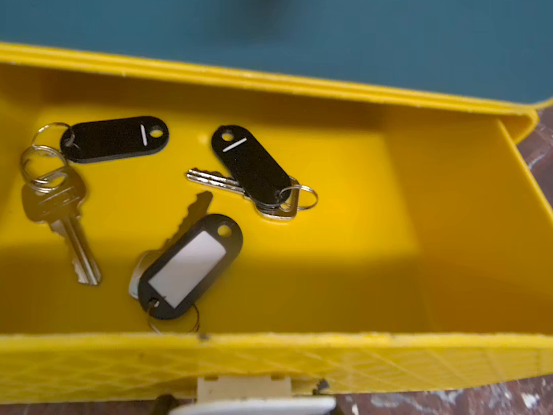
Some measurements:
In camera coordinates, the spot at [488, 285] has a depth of 12.7 cm.
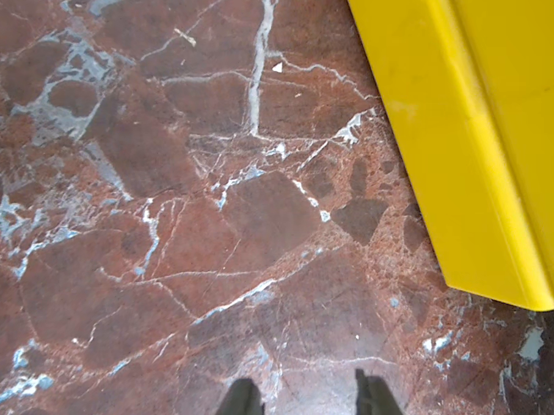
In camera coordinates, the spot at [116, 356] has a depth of 19.8 cm.
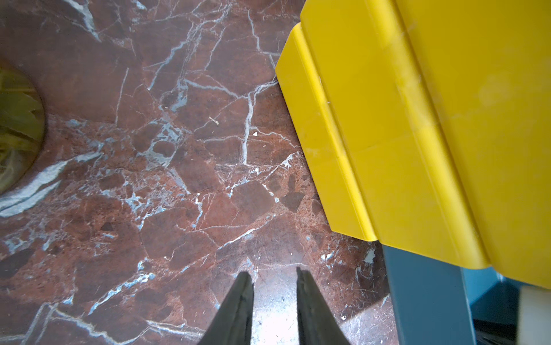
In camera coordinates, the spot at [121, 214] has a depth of 18.5 cm.
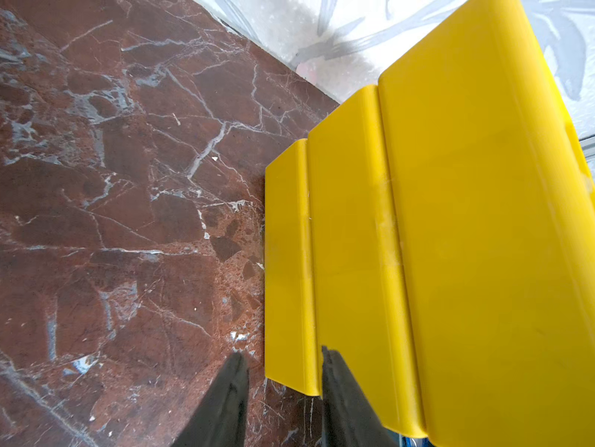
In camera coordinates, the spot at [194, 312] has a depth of 21.2 cm.
